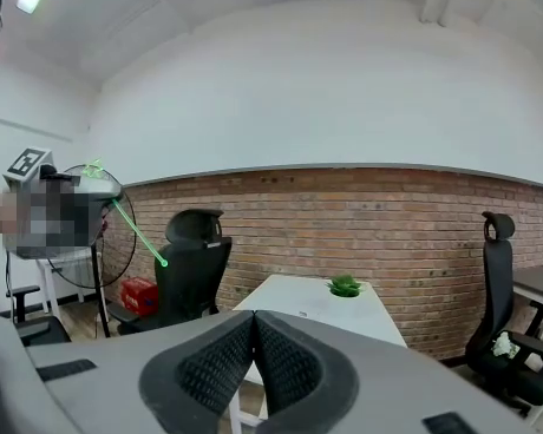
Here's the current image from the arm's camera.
**What's the range from the camera to the white table seen at (314, 301) in cm? Round it. Say it as you would aloud.**
seventy-five centimetres

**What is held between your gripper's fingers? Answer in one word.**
Nothing

**If I'm looking through this camera, how far away is the spot at pixel (311, 225) in cm? Round it. Say it as you would aloud.**
one hundred twelve centimetres

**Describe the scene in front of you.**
The view shows an office-like room with a brick lower wall and a plain white upper wall. Black high-backed chairs stand on the left and right, with a white table holding a small green plant between them. A large fan and a red item are on the left, and dark gripper fingers are at the bottom.

**Estimate the real-world distance between the white table seen at (314, 301) and the spot at pixel (175, 228). Measure in cm. Round it. Say it as you would aloud.**
seventy centimetres

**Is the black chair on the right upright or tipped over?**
Upright

